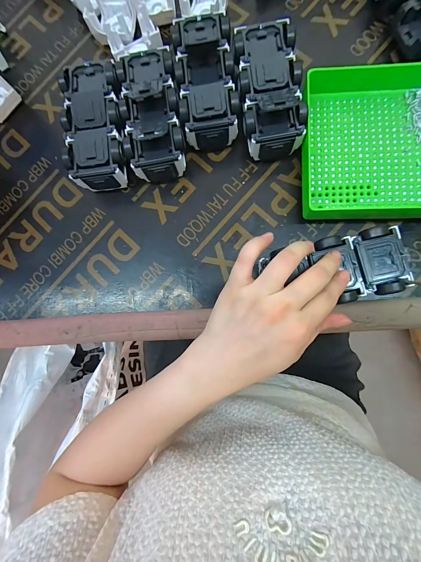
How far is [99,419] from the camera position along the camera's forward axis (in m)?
0.273

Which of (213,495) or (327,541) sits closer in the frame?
(327,541)

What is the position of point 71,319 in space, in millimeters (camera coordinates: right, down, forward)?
(-154, 43, 286)

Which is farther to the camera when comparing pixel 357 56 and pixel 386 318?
pixel 357 56

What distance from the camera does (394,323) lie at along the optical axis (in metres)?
0.260

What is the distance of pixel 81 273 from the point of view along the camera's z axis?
0.991ft

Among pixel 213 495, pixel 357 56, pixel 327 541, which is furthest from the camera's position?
pixel 357 56

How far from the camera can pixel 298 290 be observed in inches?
7.74

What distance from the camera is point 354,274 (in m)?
0.238

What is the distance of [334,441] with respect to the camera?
23.6 centimetres

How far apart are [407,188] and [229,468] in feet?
1.055

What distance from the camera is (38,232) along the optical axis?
309 millimetres

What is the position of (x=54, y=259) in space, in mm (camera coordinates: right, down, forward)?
(-184, -26, 305)

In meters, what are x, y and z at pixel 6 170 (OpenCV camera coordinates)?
(-0.252, -0.137, 0.318)

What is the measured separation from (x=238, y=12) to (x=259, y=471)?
494mm

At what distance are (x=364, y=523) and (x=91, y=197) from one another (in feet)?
1.264

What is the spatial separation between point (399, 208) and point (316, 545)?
0.299 meters

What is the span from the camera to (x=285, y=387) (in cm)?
35.0

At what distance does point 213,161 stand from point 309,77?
0.405ft

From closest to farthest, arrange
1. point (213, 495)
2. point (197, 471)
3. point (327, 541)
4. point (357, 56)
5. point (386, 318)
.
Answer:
point (327, 541) < point (213, 495) < point (197, 471) < point (386, 318) < point (357, 56)

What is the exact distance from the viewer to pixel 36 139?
0.320m

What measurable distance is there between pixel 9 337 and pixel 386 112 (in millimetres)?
480
